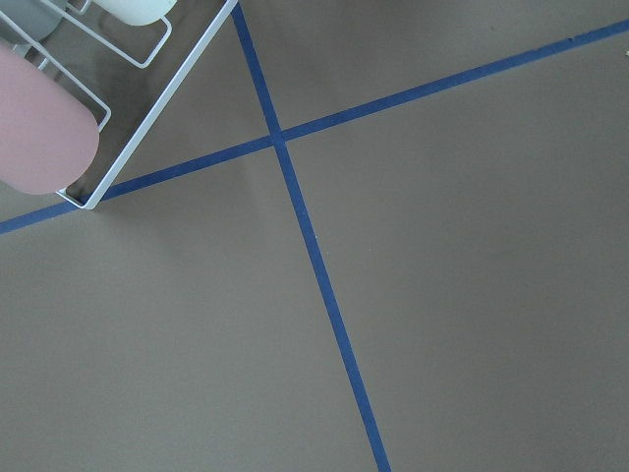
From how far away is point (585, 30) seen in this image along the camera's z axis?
391mm

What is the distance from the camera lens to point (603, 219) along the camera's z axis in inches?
15.13

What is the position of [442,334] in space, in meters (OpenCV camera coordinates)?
(0.107, 0.080, 0.382)

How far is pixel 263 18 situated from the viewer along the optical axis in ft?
1.294

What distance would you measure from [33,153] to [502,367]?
1.259 feet

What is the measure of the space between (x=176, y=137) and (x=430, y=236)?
0.762 ft

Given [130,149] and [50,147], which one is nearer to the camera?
[50,147]

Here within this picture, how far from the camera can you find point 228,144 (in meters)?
0.390

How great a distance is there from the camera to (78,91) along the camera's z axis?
391 mm

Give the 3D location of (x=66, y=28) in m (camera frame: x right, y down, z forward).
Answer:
(-0.215, -0.182, 0.394)

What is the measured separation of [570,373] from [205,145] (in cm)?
36.1

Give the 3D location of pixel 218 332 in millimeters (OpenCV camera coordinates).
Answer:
(-81, 79, 384)

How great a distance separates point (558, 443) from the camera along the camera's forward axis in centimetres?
37.8

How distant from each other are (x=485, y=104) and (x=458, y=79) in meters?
0.031

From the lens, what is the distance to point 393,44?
15.45 inches

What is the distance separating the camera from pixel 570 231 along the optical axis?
0.384 m

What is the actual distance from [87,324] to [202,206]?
139 millimetres

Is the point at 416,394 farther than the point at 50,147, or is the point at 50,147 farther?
the point at 416,394

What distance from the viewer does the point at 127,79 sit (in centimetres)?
39.2

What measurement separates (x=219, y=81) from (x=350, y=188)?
0.476 feet
